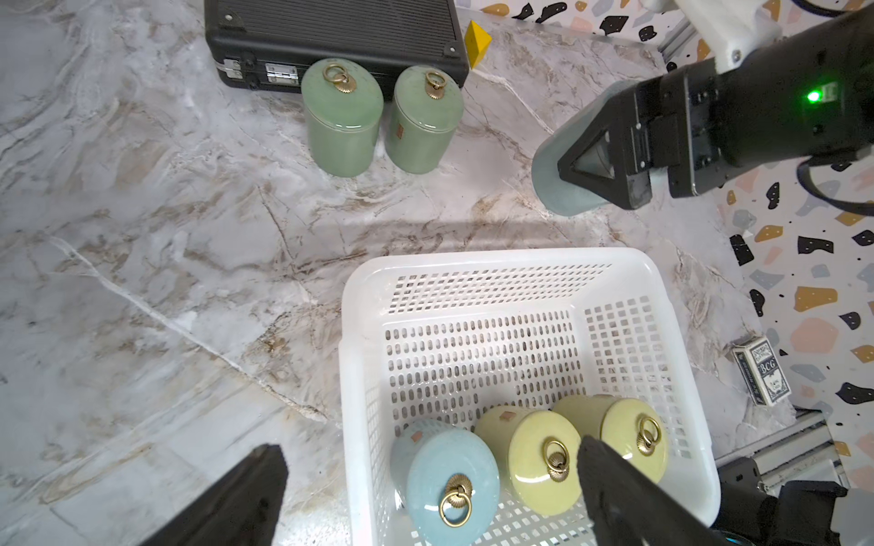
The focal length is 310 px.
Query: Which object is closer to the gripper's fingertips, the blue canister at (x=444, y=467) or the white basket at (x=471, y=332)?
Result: blue canister
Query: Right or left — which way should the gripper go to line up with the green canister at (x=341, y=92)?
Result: left
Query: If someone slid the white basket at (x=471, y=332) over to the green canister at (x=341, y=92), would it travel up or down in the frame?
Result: up
